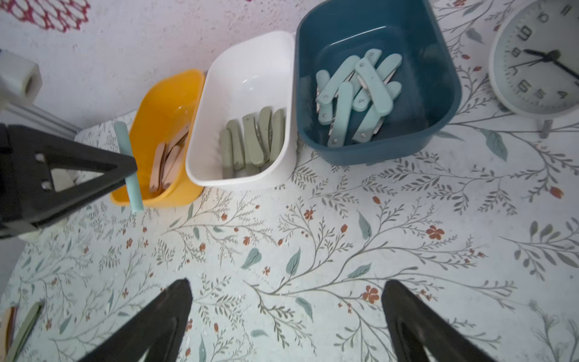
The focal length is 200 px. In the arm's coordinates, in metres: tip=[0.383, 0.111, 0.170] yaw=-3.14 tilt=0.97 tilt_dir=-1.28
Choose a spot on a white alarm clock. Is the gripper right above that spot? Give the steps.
White alarm clock: pixel (521, 43)
Where the gripper would land: (341, 286)
Offset right in the picture ≈ 0.201 m
Offset up in the picture ≈ 0.200 m
Picture right, in the arm's axes = (cos(yaw), sin(yaw)) = (cos(-3.14), sin(-3.14)) = (-1.000, -0.002)
Picture up, in the arm's axes = (-sin(yaw), cos(yaw)) = (0.002, -1.000)
Move = offset right × picture right + offset up × picture up = 0.201 × (-1.000, -0.002) + 0.200 × (0.002, -1.000) = (-0.201, -0.200) m
New position = tip + move = (0.383, 0.111) + (-0.201, -0.200) = (0.182, -0.089) m
Distance to move = √((-0.201)² + (-0.200)²) = 0.284 m
Lined up (within 0.02 m)? 0.284 ≥ 0.02, so no
